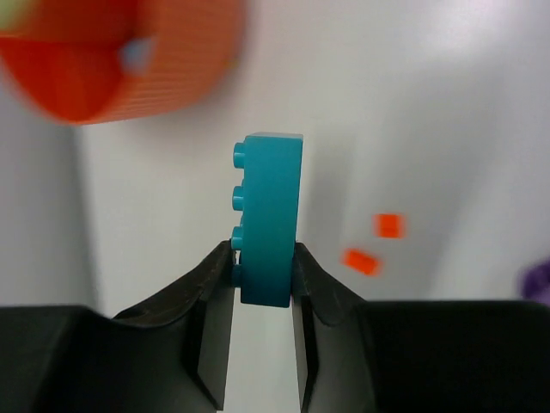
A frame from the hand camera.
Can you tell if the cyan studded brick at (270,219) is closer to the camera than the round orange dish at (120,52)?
yep

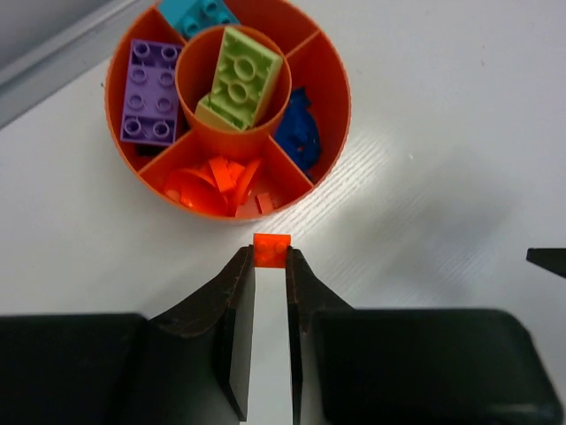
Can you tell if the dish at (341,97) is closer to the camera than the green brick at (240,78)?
nope

